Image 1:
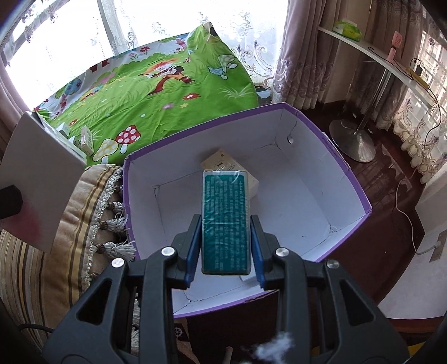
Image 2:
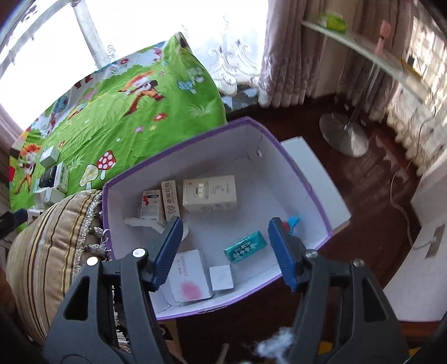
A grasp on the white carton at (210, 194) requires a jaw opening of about 6.3 centimeters.
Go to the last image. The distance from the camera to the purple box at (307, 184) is 22.3 centimeters.
